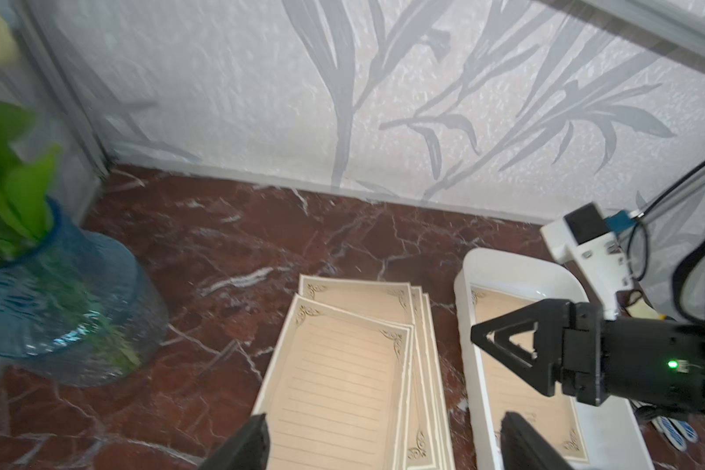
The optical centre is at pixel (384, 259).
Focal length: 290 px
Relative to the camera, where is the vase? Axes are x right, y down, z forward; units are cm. (-26.4, 3.9, 24.4)
